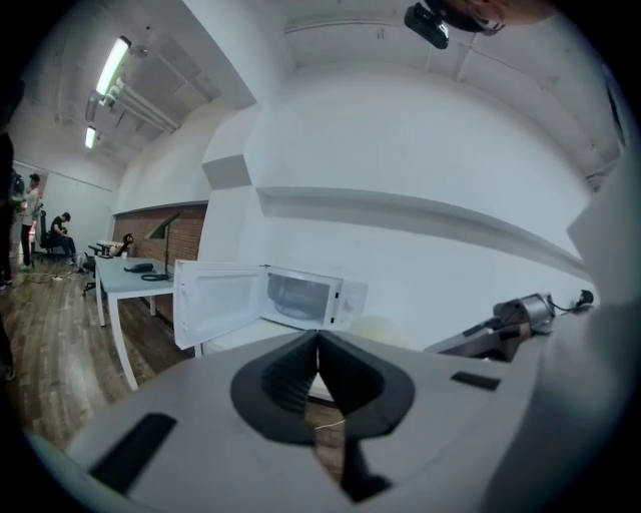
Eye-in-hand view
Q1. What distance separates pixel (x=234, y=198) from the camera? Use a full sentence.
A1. Pixel (x=234, y=198) is at a depth of 88.6 cm.

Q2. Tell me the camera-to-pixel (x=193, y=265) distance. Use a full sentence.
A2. Relative to the camera, pixel (x=193, y=265) sits at a depth of 32.1 cm.

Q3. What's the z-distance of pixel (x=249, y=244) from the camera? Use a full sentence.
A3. The distance between the lens and pixel (x=249, y=244) is 93.5 cm.

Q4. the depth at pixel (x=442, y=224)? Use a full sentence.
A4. Pixel (x=442, y=224) has a depth from the camera of 80.5 cm.

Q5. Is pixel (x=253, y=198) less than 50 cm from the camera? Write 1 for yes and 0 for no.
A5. 0

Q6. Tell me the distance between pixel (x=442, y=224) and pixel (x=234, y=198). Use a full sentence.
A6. Pixel (x=442, y=224) and pixel (x=234, y=198) are 135.8 cm apart.

